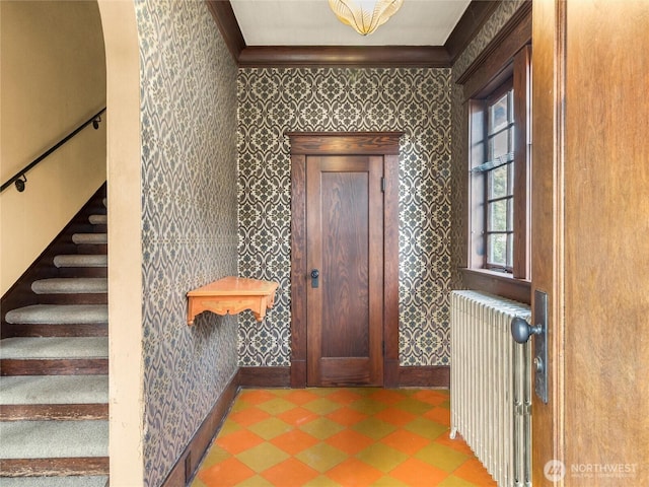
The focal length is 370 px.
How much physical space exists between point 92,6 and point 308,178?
2.43 metres

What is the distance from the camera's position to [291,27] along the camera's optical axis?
9.84 feet

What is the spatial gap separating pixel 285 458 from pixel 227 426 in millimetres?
618

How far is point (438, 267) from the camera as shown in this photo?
3.41 metres

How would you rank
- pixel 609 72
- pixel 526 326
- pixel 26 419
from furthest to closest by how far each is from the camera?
1. pixel 26 419
2. pixel 526 326
3. pixel 609 72

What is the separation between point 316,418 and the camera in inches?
109

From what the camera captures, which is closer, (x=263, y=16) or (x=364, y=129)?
(x=263, y=16)

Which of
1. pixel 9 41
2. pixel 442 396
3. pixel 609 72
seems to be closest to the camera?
pixel 609 72

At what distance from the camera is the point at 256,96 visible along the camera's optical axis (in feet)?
11.1

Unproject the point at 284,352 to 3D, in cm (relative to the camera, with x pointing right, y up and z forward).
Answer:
(-37, -100, 340)

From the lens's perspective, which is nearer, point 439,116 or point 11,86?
point 11,86

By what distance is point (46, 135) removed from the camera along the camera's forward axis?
9.26ft

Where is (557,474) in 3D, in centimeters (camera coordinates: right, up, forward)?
(49, -49, 78)

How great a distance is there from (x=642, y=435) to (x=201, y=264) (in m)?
2.19

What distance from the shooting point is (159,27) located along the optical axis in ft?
5.63

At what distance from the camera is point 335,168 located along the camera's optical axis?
3.38 meters

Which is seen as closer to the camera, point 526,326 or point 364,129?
point 526,326

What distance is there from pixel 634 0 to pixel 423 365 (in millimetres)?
3236

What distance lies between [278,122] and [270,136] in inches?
5.9

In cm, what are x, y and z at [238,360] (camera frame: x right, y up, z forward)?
(-79, -108, 339)

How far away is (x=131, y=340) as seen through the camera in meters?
1.53

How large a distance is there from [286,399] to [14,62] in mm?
3177

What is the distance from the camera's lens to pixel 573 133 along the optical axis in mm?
750
